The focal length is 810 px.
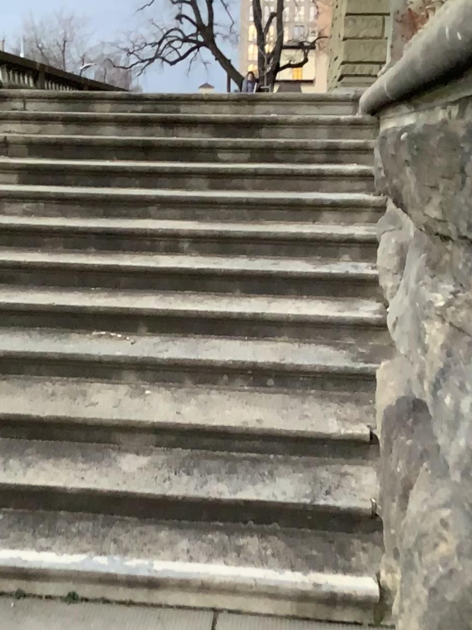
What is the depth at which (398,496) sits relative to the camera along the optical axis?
2.37 m

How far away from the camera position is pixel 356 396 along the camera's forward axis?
3376 millimetres

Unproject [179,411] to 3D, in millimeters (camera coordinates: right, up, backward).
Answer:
(-231, -397, -3301)

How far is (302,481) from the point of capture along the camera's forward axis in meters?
2.99

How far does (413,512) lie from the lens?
2104 millimetres

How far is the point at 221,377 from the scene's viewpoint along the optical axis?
352cm

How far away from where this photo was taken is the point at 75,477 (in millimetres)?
2973

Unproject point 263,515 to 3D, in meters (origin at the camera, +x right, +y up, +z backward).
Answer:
(0.10, -0.73, -2.92)

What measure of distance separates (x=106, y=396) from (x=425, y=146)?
1.75 meters

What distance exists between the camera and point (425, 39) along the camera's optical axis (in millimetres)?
1899

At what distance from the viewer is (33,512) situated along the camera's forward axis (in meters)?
2.88

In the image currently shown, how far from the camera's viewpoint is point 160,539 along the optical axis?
2781 mm

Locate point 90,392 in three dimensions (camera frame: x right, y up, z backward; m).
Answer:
(-0.61, -0.33, -3.40)
